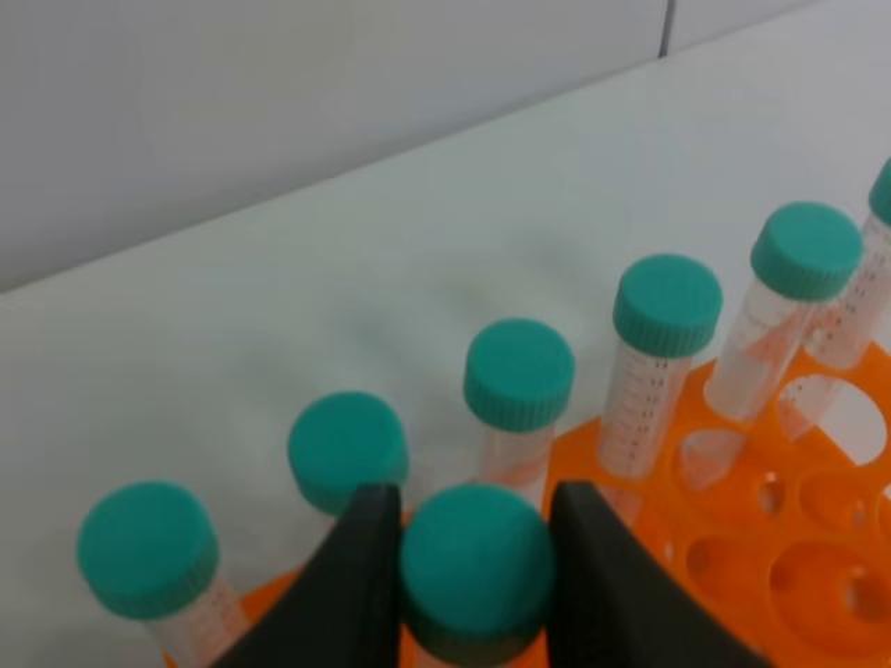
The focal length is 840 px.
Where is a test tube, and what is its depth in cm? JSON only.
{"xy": [521, 365], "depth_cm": 15.4}
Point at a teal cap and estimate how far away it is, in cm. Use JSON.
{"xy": [146, 543], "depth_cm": 13.9}
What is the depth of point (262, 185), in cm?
36.4
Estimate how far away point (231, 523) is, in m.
0.278
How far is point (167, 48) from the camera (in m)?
0.297
